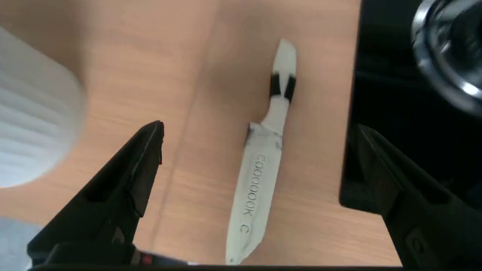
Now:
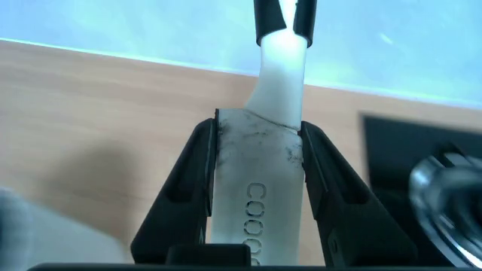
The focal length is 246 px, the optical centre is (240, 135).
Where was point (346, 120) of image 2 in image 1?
out of view
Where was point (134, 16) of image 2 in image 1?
out of view
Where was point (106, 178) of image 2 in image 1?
[42, 12]
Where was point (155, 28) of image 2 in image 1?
out of view
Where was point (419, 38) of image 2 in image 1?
out of view
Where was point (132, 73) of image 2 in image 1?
out of view
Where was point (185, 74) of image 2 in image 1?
out of view
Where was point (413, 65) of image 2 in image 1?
out of view
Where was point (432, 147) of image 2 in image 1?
out of view
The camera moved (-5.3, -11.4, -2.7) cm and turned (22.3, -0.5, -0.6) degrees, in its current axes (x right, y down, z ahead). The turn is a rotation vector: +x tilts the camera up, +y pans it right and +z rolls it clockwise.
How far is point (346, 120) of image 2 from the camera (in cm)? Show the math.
Match in image 1: out of view, so can't triangulate
Estimated depth ≈ 51.6 cm
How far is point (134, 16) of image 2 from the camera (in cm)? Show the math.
Match in image 1: out of view, so can't triangulate
Estimated depth ≈ 48.7 cm
